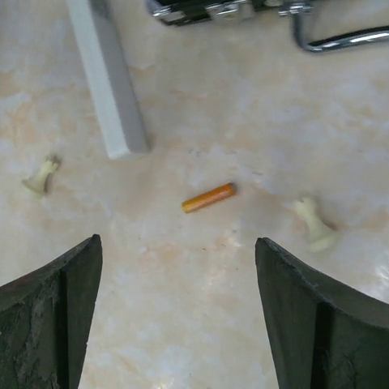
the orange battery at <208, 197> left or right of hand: Right.
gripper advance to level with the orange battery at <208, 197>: 9.5 centimeters.
